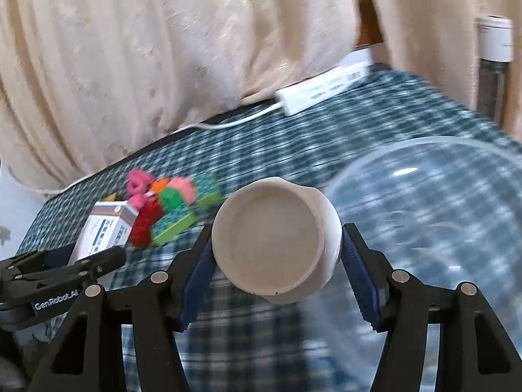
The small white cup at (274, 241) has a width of 5.7 centimetres.
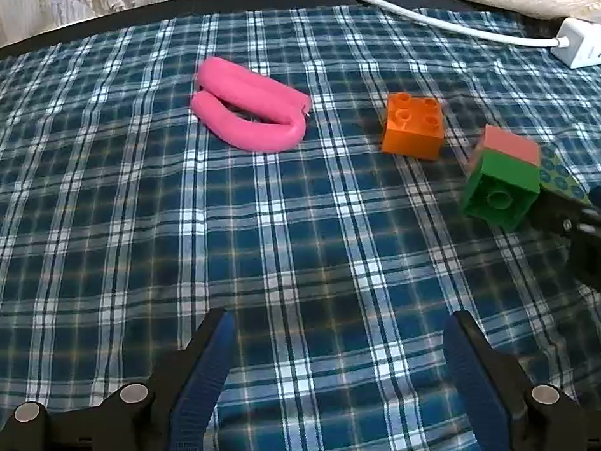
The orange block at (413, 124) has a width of 3.2 centimetres.
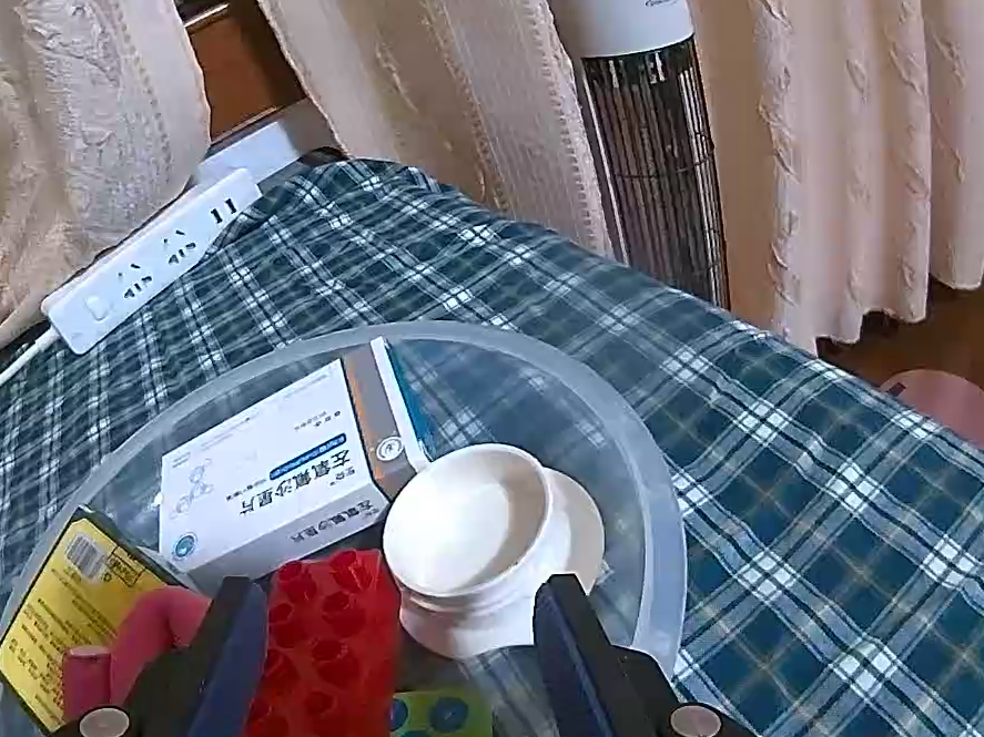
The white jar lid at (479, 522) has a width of 5.9 centimetres.
